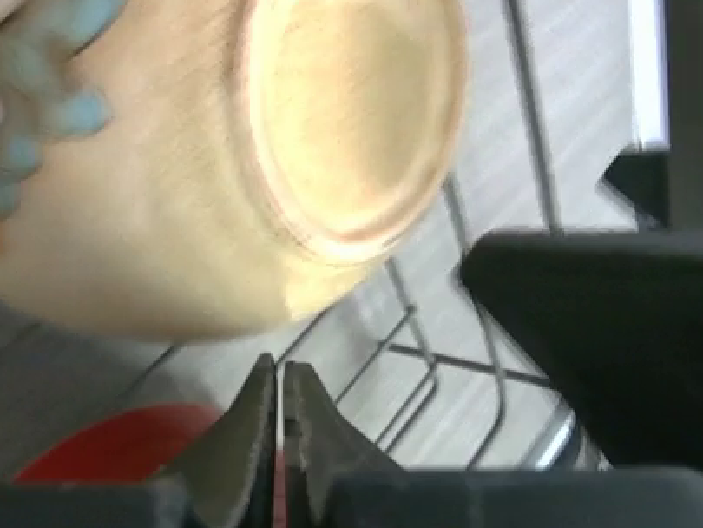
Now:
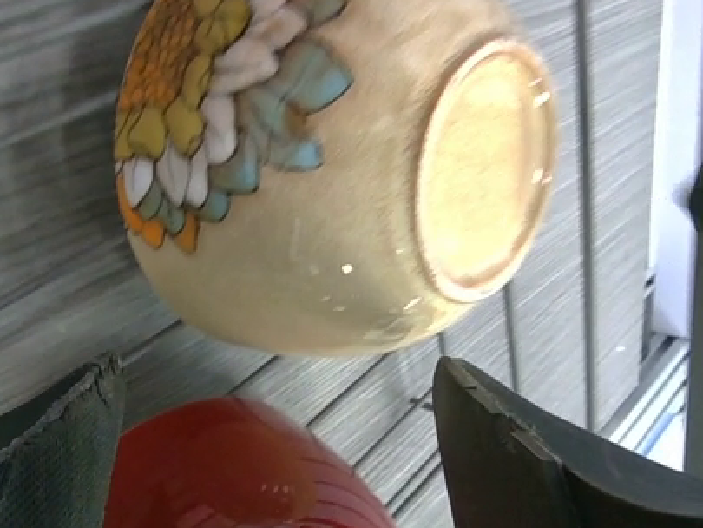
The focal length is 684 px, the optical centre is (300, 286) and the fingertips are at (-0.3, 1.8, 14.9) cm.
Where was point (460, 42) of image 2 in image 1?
out of view
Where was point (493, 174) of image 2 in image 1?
[377, 86]
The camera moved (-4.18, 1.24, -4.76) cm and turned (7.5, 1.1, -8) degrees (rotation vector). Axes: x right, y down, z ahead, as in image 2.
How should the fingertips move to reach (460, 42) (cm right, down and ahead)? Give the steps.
Match in image 1: out of view, so can't triangulate
Depth ≈ 13.6 cm
Right of the camera = (x - centre x) * depth / focal length = (460 - 300) * 13.6 / 684 = 3.2 cm
Down from the camera = (y - centre y) * depth / focal length = (42 - 286) * 13.6 / 684 = -4.9 cm
Offset = (right, down, depth) - fingertips = (3.2, -4.9, 13.6) - (-0.3, 1.8, 14.9) = (3.5, -6.7, -1.3) cm
Would the fingertips close on that exact spot? no
